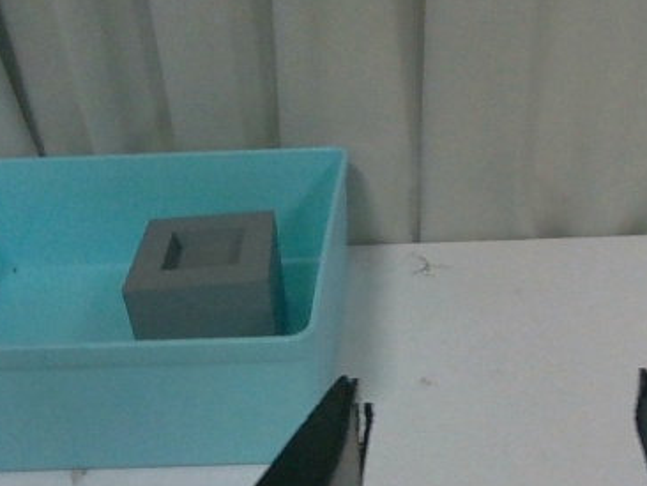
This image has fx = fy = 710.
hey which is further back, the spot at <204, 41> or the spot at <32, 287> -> The spot at <32, 287>.
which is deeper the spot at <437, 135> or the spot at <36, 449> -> The spot at <437, 135>.
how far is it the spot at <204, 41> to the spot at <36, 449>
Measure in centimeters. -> 29.4 centimetres.
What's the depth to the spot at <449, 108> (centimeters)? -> 53.6 centimetres.
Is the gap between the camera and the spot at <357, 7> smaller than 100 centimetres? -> Yes.
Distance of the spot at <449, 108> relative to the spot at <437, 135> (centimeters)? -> 2.5 centimetres.
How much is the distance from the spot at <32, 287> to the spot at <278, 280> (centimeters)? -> 23.7 centimetres.
